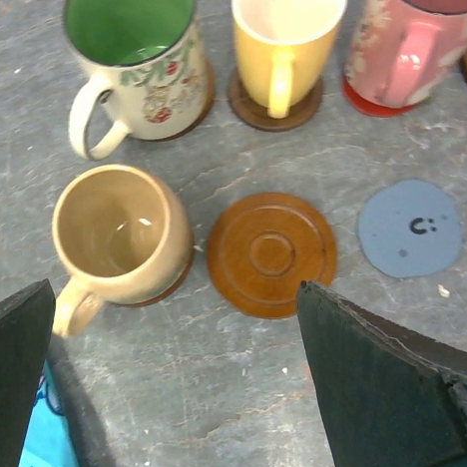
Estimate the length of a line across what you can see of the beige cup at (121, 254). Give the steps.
True size ~ 9.9 cm
Endpoints: (121, 165), (122, 303)
Size in the image = sqrt((122 - 121)**2 + (303 - 165)**2) = 138 px
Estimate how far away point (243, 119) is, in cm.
40.6
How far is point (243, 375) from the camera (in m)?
0.351
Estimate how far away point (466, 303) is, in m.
0.343
